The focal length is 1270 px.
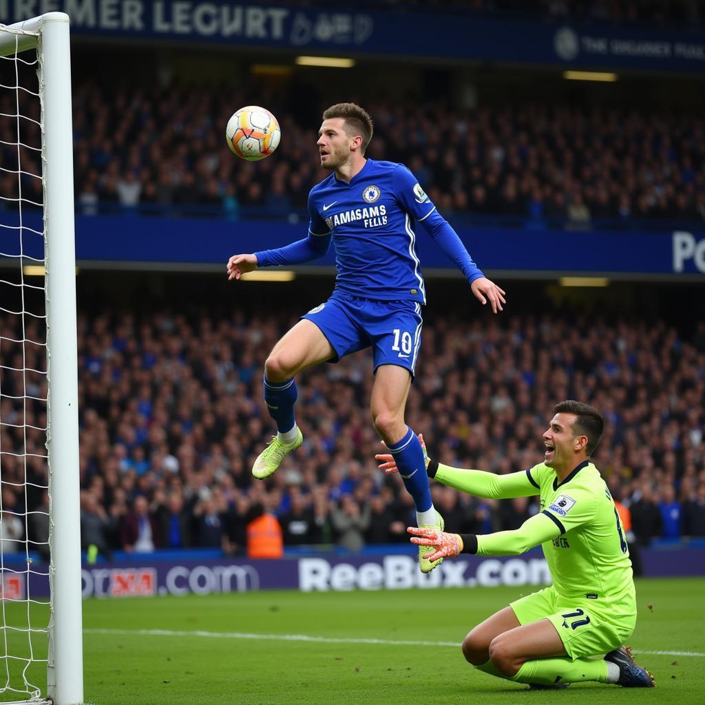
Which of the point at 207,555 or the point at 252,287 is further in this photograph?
the point at 252,287

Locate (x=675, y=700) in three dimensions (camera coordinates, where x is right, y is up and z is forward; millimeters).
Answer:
(1635, -1760, 6445)

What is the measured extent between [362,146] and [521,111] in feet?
64.9

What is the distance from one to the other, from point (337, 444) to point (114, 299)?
5.45 m

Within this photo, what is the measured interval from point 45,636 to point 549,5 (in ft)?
64.8

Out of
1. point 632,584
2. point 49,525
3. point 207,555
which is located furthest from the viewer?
point 207,555

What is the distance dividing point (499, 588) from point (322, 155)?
466 inches

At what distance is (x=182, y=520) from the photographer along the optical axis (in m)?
18.4

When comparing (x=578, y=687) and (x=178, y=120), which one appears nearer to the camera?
(x=578, y=687)

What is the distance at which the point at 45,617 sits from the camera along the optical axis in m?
14.0

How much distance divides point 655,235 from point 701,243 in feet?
3.22

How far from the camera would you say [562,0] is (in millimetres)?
27406

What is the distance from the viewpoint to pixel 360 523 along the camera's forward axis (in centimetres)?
1933

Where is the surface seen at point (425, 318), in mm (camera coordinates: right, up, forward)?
(1454, 676, 25266)

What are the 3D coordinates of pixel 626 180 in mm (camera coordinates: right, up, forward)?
(5584, 3496, 25938)

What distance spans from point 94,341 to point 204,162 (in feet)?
13.0

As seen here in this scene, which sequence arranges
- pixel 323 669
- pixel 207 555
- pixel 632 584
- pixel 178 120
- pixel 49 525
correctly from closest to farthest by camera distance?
pixel 49 525 < pixel 632 584 < pixel 323 669 < pixel 207 555 < pixel 178 120

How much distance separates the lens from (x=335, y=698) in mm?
6965

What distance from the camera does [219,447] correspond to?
20.0 m

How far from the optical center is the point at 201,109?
23.3 metres

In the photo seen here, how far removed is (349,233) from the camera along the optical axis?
752 cm

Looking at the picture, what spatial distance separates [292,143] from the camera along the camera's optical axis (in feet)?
77.7

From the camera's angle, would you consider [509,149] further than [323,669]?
Yes
